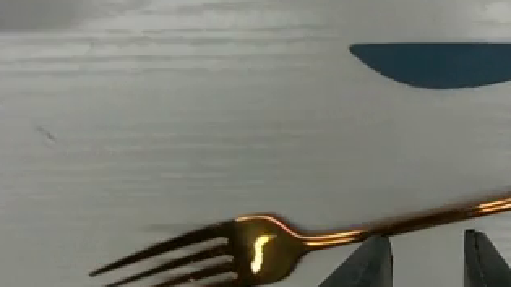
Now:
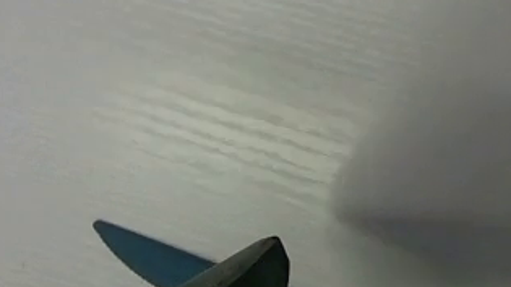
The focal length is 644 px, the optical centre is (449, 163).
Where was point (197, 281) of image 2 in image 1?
on the gripper
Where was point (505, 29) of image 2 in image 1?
out of view
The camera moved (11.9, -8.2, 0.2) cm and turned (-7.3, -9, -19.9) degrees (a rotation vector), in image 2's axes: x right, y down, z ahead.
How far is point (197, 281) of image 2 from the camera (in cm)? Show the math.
Match in image 1: it moves with the camera, so can't triangulate
Estimated depth ≈ 11.1 cm
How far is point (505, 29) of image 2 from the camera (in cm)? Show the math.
Match in image 1: out of view, so can't triangulate
Estimated depth ≈ 15.2 cm
